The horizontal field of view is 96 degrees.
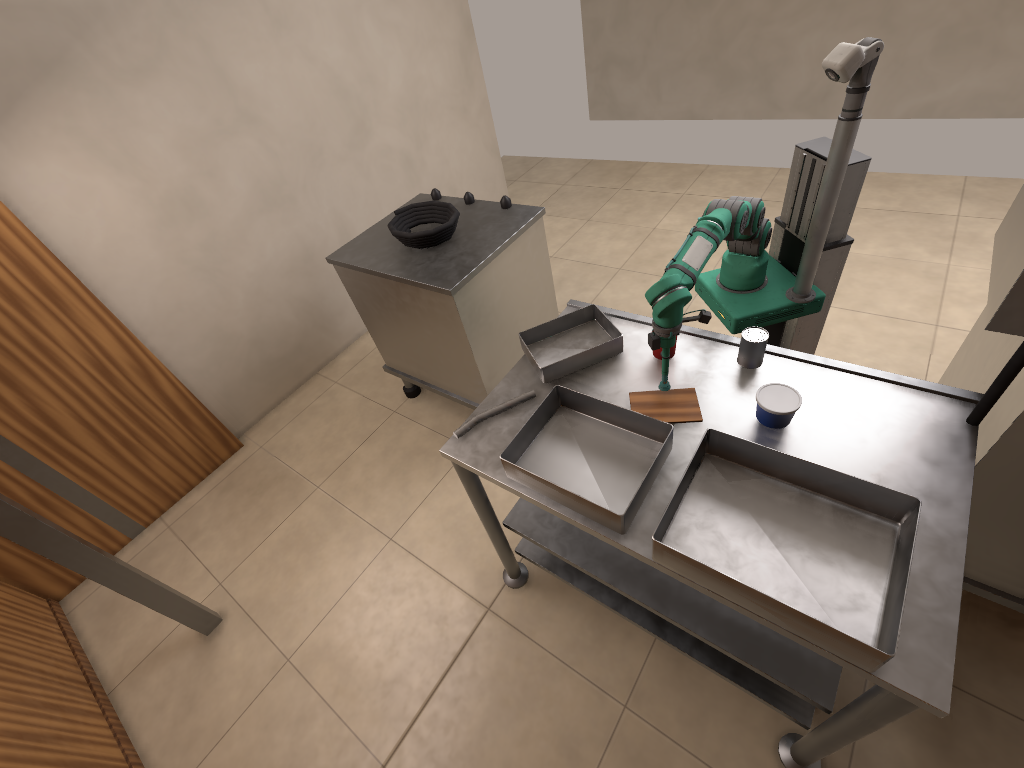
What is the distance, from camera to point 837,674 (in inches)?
46.18

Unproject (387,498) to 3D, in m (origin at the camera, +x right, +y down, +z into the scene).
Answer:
(-0.636, 0.585, 2.368)

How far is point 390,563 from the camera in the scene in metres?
2.11

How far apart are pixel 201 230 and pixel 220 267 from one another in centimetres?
20.6

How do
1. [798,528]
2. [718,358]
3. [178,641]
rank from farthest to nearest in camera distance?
1. [178,641]
2. [718,358]
3. [798,528]

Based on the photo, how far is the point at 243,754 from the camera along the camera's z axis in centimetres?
169.6

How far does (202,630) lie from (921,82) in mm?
6304

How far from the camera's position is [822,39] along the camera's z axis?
408.9 centimetres

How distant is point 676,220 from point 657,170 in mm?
1014

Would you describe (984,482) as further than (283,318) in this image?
No

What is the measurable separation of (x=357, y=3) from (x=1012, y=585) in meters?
3.92

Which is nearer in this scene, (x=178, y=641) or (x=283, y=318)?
(x=178, y=641)

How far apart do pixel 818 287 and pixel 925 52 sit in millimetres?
3941

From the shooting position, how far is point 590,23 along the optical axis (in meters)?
5.06

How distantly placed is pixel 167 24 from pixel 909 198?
452.6cm

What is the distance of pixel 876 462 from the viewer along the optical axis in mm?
1051

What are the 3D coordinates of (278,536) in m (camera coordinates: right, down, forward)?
(-1.178, 0.769, 2.340)

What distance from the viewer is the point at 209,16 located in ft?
7.22

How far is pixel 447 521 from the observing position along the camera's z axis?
7.230 ft

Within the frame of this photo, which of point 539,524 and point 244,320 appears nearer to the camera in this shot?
point 539,524

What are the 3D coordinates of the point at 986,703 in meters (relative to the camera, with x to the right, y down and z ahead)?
(1.426, 0.960, 1.394)

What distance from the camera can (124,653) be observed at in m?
2.07

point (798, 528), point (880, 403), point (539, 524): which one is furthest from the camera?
point (539, 524)
